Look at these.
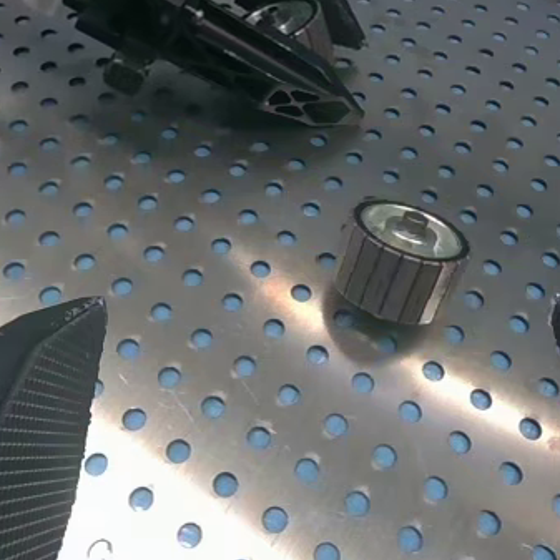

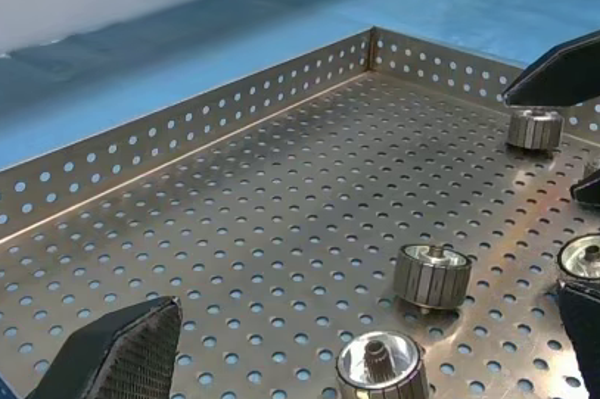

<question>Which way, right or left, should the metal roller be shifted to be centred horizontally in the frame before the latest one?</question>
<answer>left</answer>
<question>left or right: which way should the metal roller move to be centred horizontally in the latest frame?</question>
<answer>left</answer>
